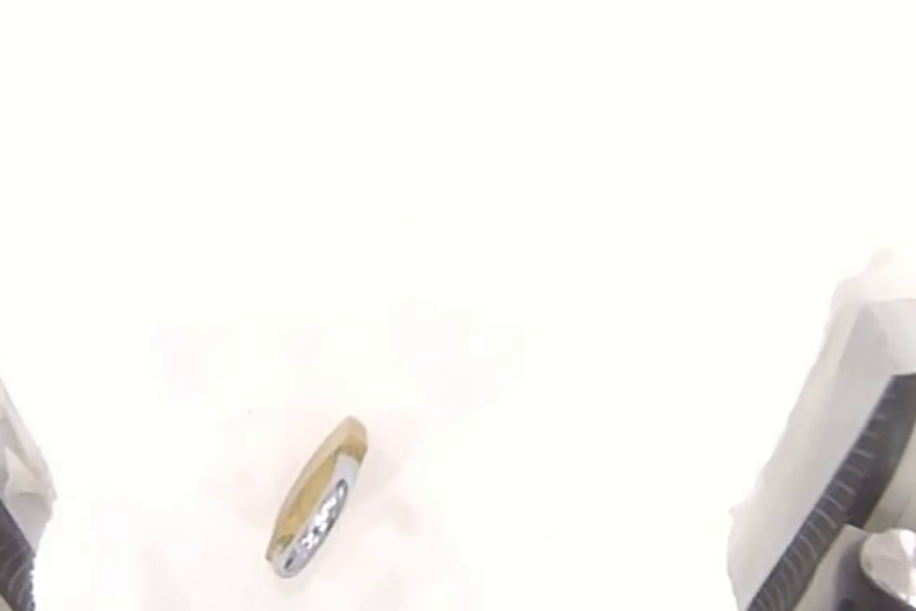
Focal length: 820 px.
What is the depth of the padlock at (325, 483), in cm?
26.2
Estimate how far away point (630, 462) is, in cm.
28.5
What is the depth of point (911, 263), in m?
0.29
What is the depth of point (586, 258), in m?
0.28
